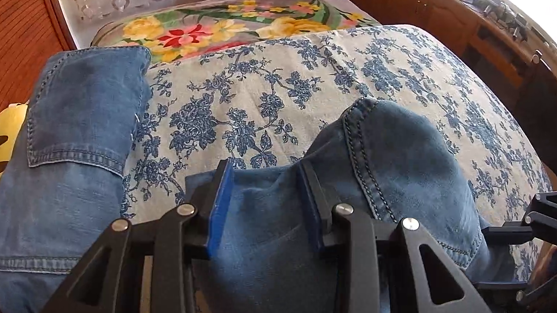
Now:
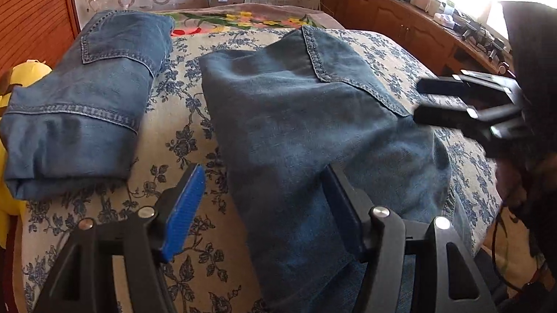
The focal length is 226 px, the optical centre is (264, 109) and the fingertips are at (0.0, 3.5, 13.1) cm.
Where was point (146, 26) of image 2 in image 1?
[98, 83]
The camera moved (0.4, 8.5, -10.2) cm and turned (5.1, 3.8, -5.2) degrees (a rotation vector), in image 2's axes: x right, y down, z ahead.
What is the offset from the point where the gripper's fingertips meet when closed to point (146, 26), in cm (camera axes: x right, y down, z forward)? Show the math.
In image 1: (98, 83)
Lens distortion: too large to triangulate
Depth ≈ 24.5 cm
Right of the camera ≈ -15.2 cm
Down from the camera ≈ -10.6 cm
From the fingertips = (right, down, depth) - fingertips = (-15.2, -10.6, 24.5) - (0.0, 3.5, 13.1) = (-15.2, -14.1, 11.4) cm
Between the fingers? no
